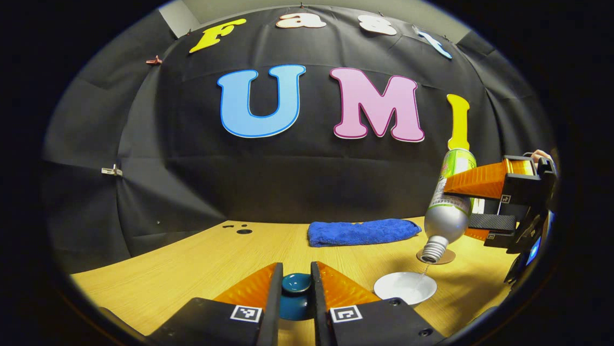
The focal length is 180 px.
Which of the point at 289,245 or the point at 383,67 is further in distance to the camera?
the point at 383,67

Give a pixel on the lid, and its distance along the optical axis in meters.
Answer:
[296, 282], 0.104 meters

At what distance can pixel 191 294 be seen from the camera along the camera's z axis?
0.508ft

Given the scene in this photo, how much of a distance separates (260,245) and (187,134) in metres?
0.578

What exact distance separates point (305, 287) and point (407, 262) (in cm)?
31.6

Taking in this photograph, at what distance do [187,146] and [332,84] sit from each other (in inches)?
25.47

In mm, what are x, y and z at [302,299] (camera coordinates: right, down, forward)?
(-2, 100, 91)

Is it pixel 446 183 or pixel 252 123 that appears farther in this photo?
pixel 252 123

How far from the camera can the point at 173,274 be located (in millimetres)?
197

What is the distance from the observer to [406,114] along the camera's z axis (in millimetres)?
587

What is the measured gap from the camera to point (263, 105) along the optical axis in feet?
1.932

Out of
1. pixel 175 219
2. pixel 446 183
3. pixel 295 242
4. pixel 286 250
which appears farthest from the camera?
pixel 175 219

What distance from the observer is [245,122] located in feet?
1.929

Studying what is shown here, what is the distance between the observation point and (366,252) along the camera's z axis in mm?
374

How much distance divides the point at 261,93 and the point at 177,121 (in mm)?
399

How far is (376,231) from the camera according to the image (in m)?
0.472

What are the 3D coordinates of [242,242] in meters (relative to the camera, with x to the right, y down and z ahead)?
(-0.185, 0.225, 0.439)

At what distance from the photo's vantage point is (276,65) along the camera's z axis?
58.0cm
